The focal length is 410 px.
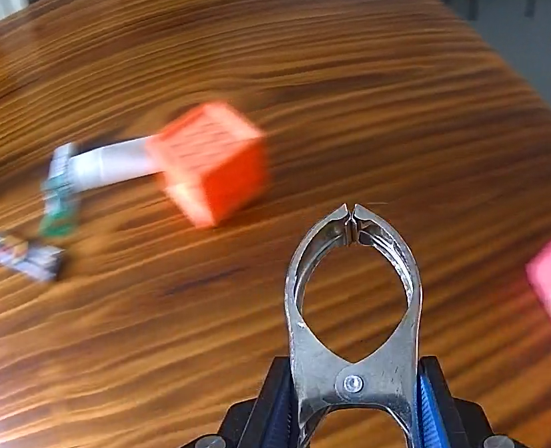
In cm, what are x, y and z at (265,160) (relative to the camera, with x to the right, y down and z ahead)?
(-0.8, -4.7, 30.3)

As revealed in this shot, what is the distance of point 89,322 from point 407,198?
0.233 metres

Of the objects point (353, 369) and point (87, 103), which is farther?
point (87, 103)

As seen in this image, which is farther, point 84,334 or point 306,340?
point 84,334

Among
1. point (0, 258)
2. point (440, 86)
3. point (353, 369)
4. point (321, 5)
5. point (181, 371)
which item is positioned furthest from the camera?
point (321, 5)

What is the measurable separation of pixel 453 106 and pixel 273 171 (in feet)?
0.572

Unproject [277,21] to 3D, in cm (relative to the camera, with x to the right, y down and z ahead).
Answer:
(-0.6, -22.2, 41.2)

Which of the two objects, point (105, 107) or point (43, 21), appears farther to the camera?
point (43, 21)

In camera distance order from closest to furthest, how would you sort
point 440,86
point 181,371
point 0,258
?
1. point 181,371
2. point 0,258
3. point 440,86

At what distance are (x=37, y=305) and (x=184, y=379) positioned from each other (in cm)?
12.5

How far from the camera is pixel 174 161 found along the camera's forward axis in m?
0.244

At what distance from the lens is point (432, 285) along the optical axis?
0.793 ft

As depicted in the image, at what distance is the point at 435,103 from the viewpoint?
33.3cm

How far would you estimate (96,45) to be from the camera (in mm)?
417

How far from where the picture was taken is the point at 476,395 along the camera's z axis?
20.2 centimetres

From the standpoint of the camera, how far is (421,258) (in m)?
0.253

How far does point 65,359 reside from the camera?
0.757 feet

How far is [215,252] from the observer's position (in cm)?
26.4

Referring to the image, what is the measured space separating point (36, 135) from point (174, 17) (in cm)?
20.7

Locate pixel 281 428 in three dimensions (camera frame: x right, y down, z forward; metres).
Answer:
(0.000, 0.050, 0.093)

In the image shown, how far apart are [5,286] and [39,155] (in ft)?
0.411

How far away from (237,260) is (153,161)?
0.102m

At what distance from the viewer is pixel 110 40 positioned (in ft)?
1.376
